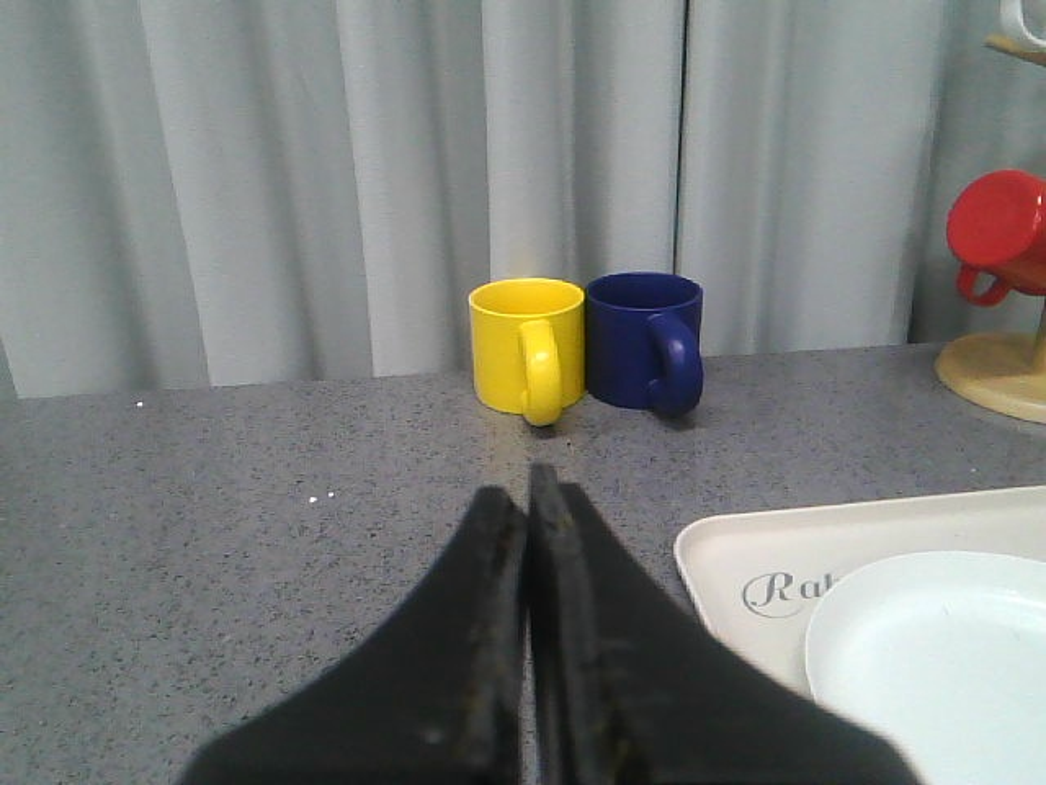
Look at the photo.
need distance the white plate near column 927, row 641 to the tray near column 757, row 571
1. 8 cm
2. 16 cm
1. 8 cm

How wide does the hand have to open to take the yellow mug near column 528, row 319?
1. 8 cm
2. 6 cm
1. 8 cm

Which one is more in the foreground, the white plate near column 927, row 641 or the yellow mug near column 528, row 319?
1. the white plate
2. the yellow mug
1. the white plate

